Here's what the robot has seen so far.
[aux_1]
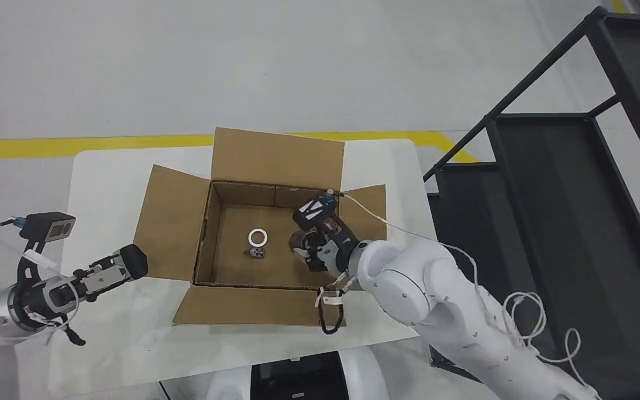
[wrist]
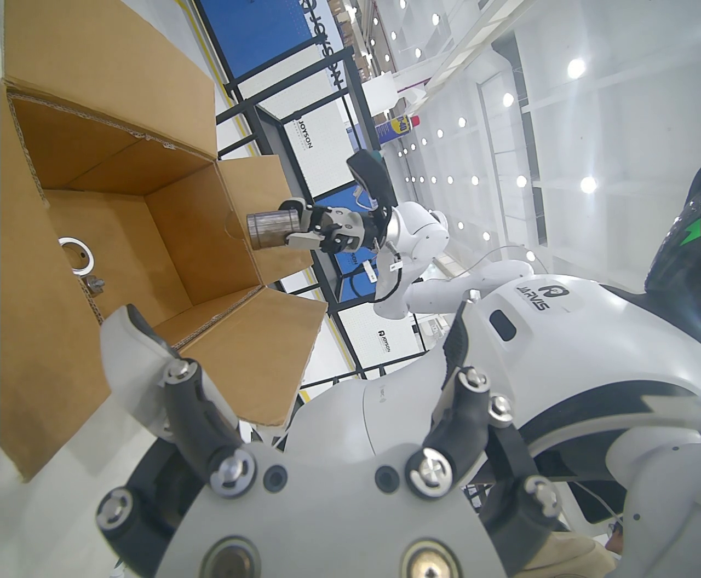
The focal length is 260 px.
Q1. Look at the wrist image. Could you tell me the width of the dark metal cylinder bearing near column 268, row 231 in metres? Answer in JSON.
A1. {"value_m": 0.049}

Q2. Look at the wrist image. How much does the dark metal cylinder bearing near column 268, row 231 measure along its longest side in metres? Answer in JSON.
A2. {"value_m": 0.069}

